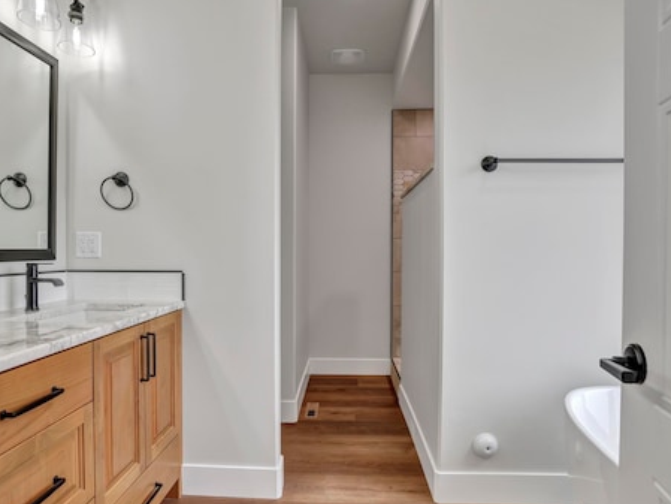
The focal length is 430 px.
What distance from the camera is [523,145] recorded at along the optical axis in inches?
73.0

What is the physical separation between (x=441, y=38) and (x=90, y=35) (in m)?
1.53

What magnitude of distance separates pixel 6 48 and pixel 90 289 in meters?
0.96

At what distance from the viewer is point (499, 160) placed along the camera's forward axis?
1.81m

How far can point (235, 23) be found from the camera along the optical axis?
6.26 ft

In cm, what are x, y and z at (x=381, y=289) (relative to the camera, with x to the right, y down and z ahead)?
(40, 33, 376)

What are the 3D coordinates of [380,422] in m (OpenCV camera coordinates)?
(0.28, 1.08, 2.68)

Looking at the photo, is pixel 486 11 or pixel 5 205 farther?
pixel 486 11

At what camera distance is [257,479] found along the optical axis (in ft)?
6.09

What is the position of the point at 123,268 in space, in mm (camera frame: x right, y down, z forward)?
(-937, 75, 1893)

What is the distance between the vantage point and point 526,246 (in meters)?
1.84

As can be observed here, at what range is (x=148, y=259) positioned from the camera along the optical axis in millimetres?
1891

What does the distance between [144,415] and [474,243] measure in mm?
1450

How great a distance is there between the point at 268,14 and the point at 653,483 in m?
2.03

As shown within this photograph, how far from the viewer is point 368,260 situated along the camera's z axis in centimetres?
376

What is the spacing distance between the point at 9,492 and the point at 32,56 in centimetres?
158

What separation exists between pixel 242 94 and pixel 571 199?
1.48m

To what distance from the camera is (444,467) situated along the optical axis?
183 cm

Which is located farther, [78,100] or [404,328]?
[404,328]

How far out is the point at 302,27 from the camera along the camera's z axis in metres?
3.06

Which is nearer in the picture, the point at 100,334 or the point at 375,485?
the point at 100,334

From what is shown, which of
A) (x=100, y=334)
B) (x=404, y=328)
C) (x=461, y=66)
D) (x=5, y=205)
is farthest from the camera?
(x=404, y=328)

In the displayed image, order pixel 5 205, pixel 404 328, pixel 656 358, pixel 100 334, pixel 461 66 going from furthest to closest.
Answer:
pixel 404 328, pixel 461 66, pixel 5 205, pixel 100 334, pixel 656 358
